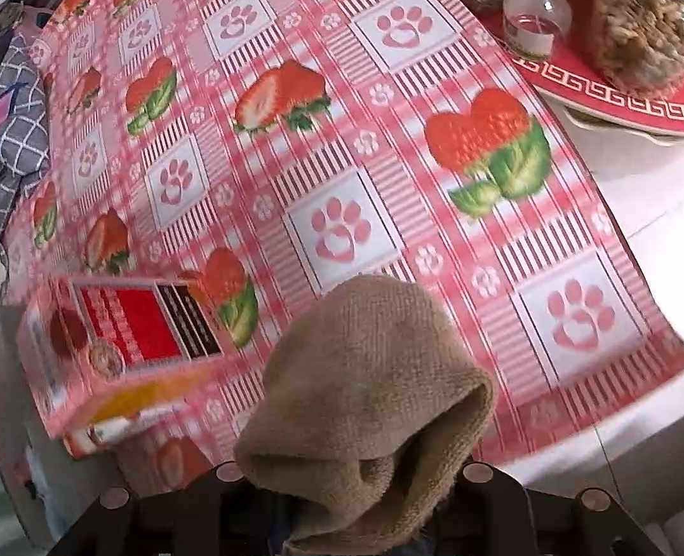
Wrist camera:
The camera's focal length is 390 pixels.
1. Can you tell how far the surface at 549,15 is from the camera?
13.1 in
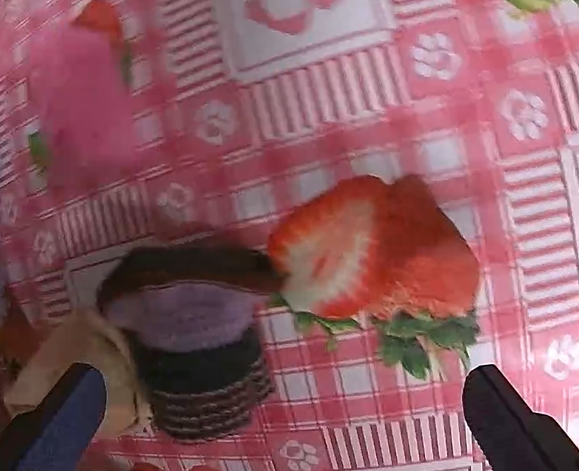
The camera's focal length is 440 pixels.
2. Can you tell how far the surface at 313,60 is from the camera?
6.5 in
